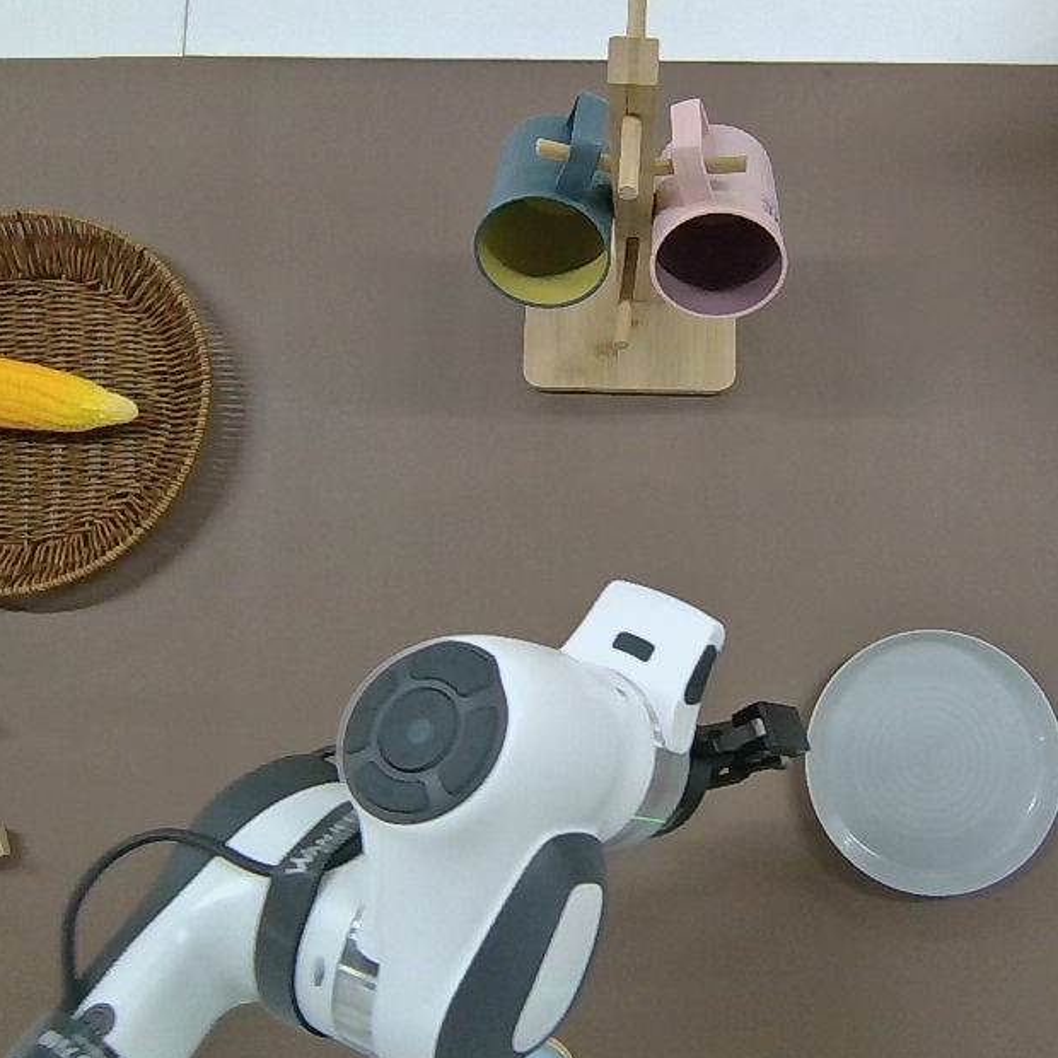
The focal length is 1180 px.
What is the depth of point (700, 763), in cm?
61.9
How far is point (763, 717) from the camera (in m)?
0.649
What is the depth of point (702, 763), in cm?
61.9
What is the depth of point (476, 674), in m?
0.446
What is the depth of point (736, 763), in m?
0.686
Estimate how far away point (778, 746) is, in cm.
65.4
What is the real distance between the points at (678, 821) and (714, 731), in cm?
5.6
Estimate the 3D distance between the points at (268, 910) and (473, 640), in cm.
13.8
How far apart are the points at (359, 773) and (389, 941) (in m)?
0.066
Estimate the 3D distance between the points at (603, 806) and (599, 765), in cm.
3.3
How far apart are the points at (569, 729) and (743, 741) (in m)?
0.205
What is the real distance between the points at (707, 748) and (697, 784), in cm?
2.5
